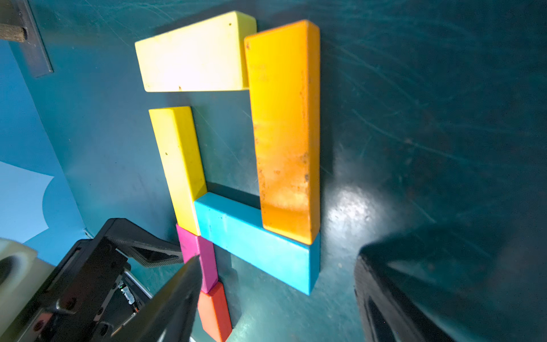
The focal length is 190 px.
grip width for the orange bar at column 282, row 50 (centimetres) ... 3.0
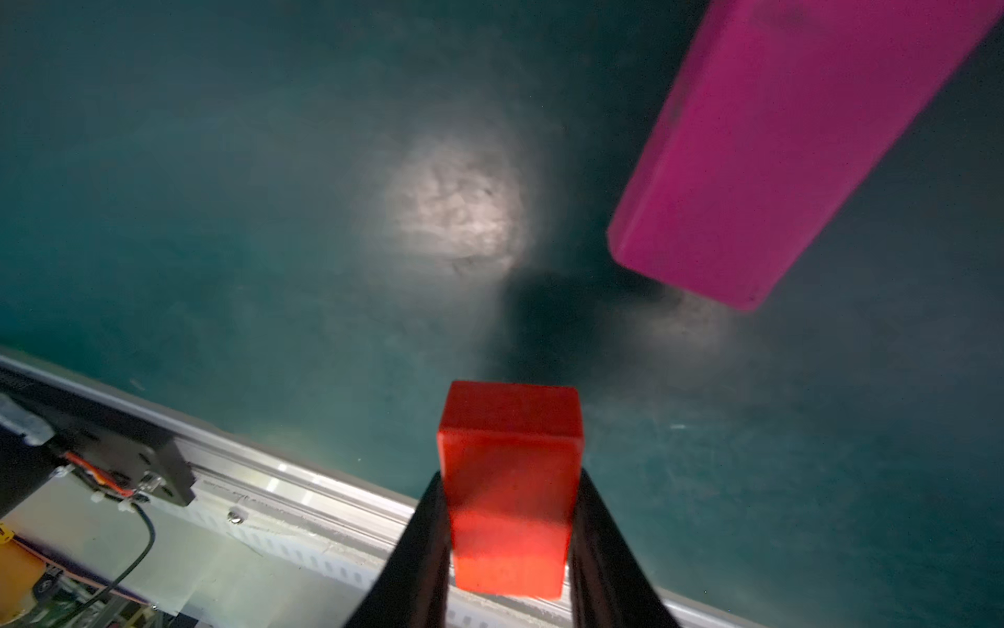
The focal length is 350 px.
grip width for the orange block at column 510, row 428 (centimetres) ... 3.0
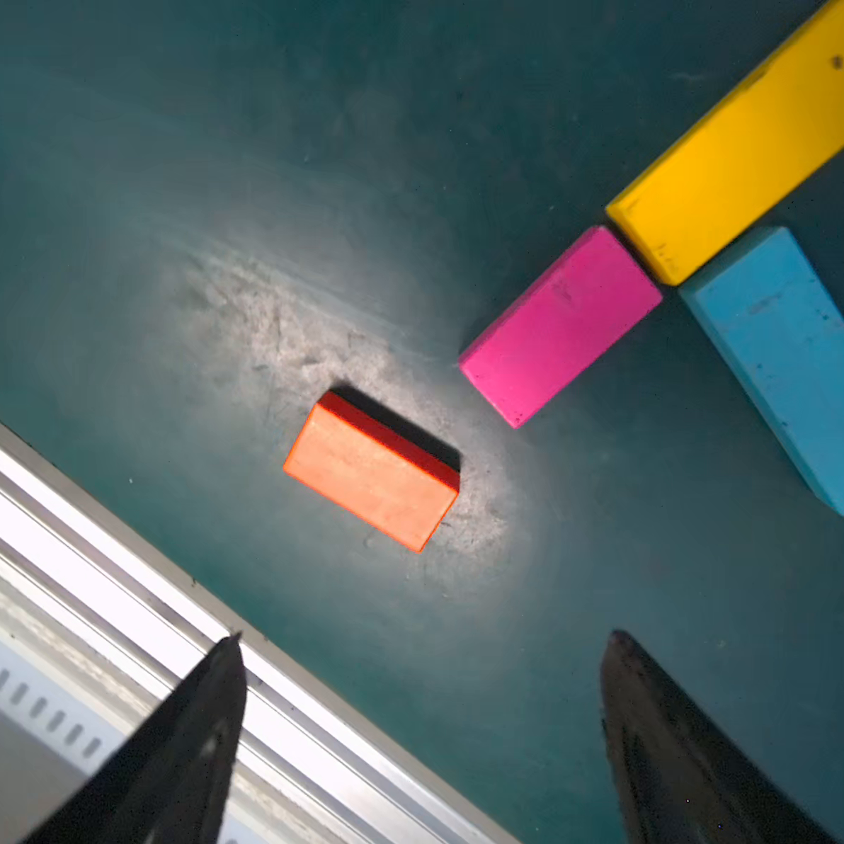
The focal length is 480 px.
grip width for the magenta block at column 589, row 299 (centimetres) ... 3.1
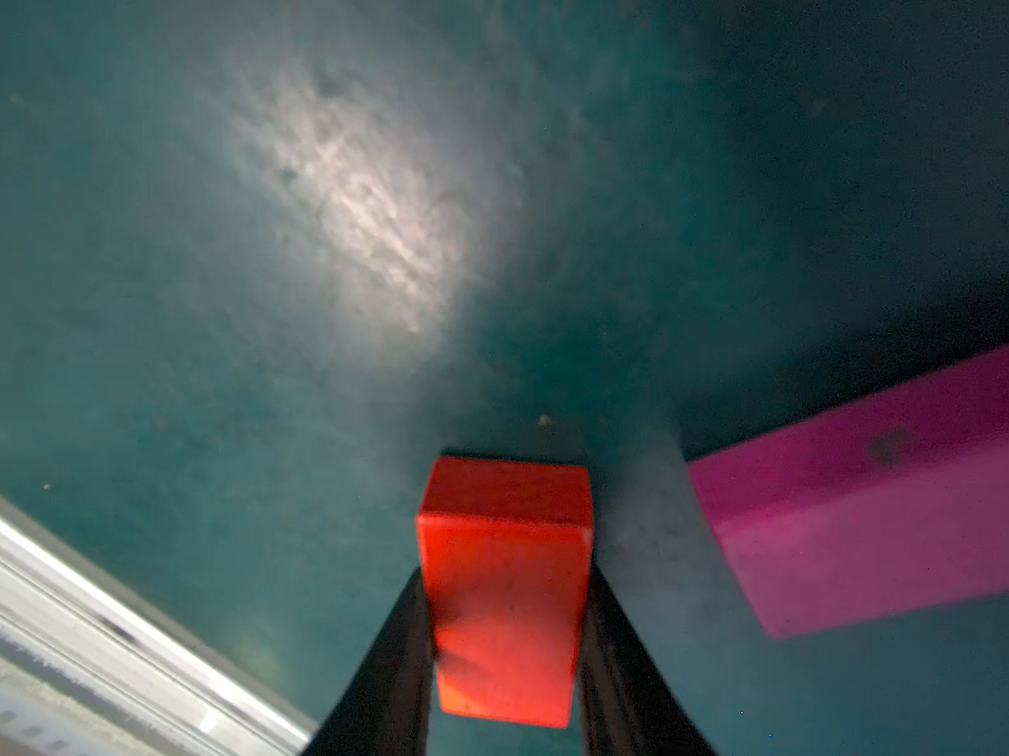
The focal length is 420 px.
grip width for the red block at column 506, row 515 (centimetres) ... 3.0
